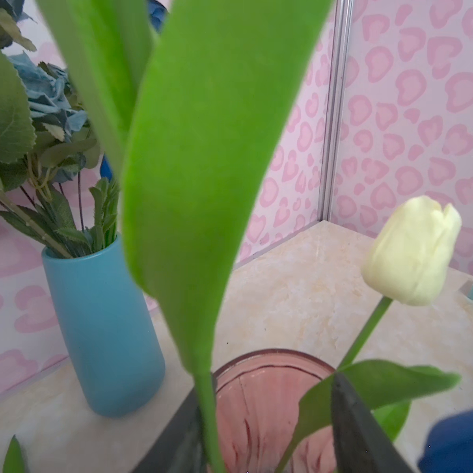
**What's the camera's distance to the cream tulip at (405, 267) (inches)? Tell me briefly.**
I'd say 4.1 inches.

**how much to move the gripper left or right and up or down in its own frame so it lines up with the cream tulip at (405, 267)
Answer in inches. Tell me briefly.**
It's 2.1 inches to the right and 1.2 inches up.

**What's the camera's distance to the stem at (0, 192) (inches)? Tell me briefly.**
I'd say 7.4 inches.

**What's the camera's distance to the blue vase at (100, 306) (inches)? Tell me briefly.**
I'd say 10.9 inches.

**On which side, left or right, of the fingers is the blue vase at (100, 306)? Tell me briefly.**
Left, as far as I can tell.

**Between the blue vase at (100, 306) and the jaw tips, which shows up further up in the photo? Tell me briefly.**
The blue vase at (100, 306) is further up in the photo.

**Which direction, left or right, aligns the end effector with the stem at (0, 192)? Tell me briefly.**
Left, judging by the image.

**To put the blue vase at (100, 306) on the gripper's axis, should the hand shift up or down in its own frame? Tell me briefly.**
It's down.

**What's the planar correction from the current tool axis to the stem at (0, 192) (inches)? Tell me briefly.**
Shift 7.5 inches to the left and 1.1 inches up.

